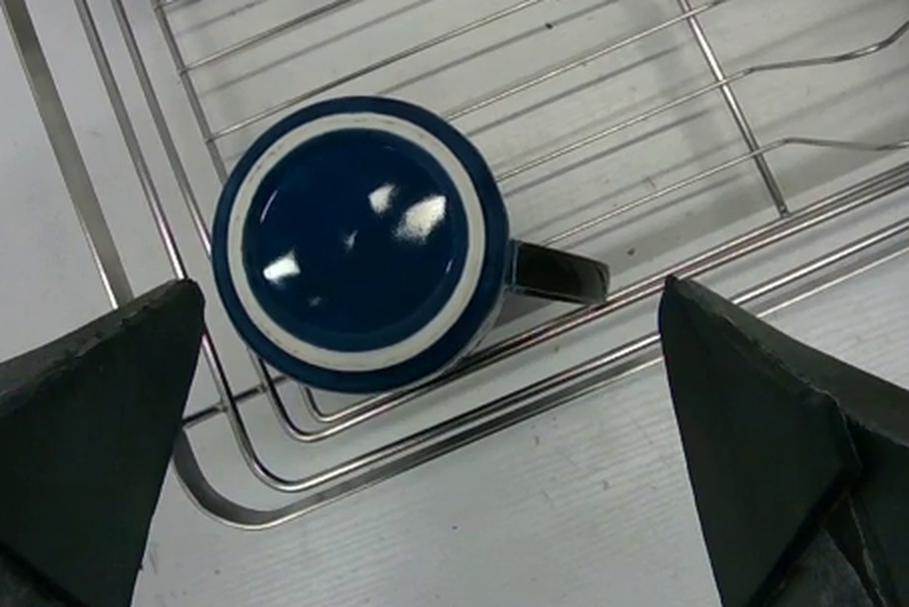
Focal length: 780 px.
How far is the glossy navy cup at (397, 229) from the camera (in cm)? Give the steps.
Real size ≈ 7.9 cm
Opposite edges: (225, 305), (495, 186)
Size in pixels = sqrt((495 - 225)^2 + (305 - 186)^2) = 295 px
Depth = focal length * real size / size in pixels = 780 * 7.9 / 295 = 20.9 cm
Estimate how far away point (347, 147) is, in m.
0.213
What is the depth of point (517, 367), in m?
0.315
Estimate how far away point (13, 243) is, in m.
0.325
